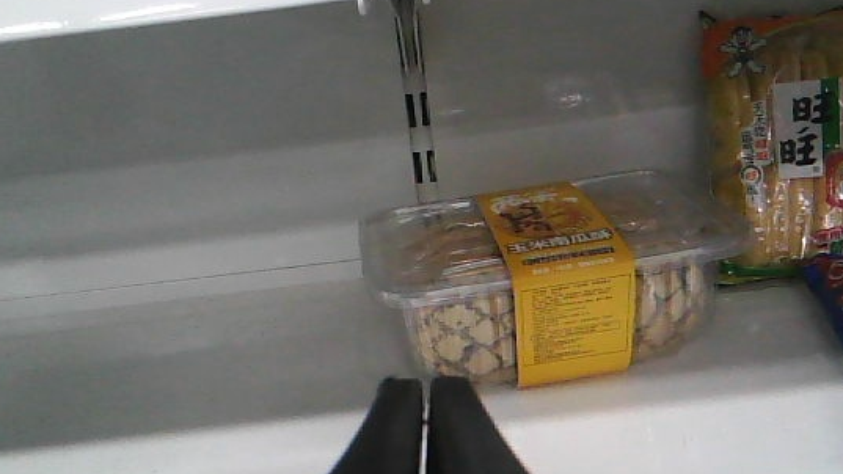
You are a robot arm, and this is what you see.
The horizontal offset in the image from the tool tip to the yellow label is seven centimetres to the right.
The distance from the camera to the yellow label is forty-six centimetres.
